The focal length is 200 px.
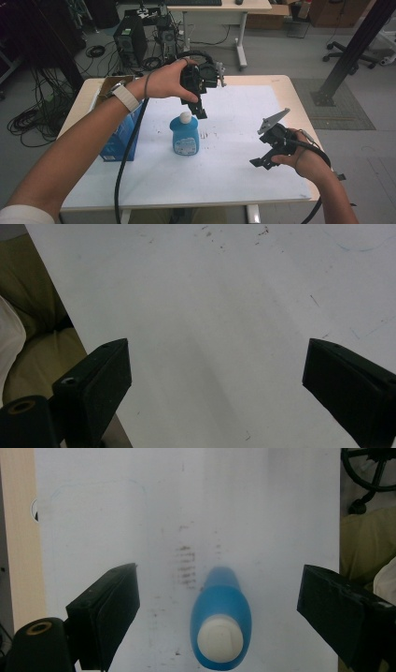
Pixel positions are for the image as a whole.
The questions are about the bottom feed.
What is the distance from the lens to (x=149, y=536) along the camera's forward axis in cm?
34.0

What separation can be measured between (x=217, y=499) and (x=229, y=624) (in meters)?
0.231

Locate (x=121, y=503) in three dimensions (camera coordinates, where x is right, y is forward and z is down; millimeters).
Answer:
(-129, 343, -96)

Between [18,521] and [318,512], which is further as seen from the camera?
[18,521]

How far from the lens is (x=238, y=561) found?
0.325 meters

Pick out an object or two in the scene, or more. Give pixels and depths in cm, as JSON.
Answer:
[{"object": "bottle", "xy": [220, 607], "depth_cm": 15.9}, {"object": "cap", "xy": [219, 637], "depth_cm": 13.6}]

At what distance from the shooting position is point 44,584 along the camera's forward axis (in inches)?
14.57

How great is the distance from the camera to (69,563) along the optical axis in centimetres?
36.0

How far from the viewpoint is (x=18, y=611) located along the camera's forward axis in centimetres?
39.1

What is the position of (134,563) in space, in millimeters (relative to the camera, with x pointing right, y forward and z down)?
(-110, 346, 5)

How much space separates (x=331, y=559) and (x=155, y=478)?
1.010 ft

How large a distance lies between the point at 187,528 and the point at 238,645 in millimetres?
226

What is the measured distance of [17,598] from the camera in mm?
390

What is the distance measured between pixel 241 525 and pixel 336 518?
0.143 metres

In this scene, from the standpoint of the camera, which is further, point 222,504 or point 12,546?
point 12,546

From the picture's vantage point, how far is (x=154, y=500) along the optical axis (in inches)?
13.23

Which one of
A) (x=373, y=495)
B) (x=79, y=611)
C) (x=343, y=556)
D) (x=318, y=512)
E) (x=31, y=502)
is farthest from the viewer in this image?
(x=373, y=495)

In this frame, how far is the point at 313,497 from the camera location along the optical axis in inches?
12.08
